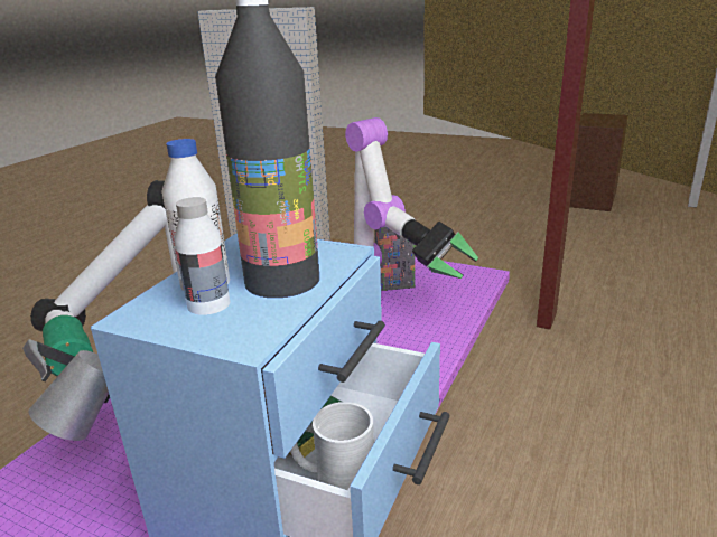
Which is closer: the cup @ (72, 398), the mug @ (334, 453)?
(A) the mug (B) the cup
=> (A)
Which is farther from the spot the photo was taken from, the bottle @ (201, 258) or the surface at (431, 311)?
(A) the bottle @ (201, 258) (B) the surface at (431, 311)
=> (B)
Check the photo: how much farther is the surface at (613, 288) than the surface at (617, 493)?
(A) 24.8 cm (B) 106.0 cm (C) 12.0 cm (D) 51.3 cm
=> (B)
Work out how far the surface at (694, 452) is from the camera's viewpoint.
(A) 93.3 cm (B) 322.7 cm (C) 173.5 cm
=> (C)
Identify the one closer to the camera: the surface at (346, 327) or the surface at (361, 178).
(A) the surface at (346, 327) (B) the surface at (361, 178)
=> (A)
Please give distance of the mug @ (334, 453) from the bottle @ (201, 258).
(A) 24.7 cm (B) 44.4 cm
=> (A)
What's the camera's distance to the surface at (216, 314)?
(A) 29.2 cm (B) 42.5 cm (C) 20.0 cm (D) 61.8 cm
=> (D)
